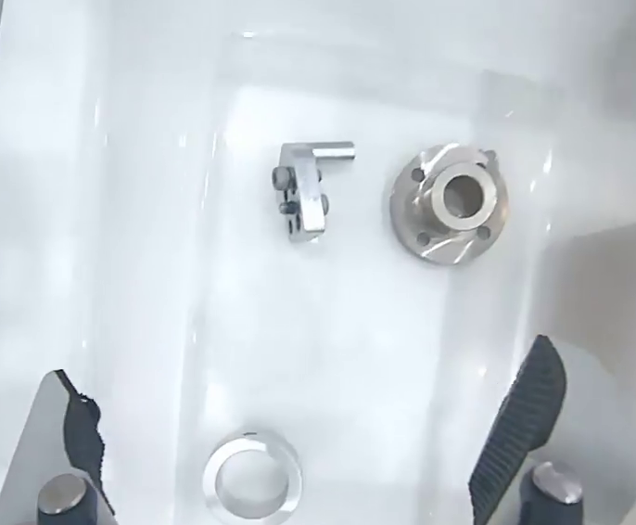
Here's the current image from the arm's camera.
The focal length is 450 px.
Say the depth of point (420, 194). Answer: 210 millimetres
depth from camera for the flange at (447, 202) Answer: 209 millimetres
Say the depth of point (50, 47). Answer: 220 millimetres
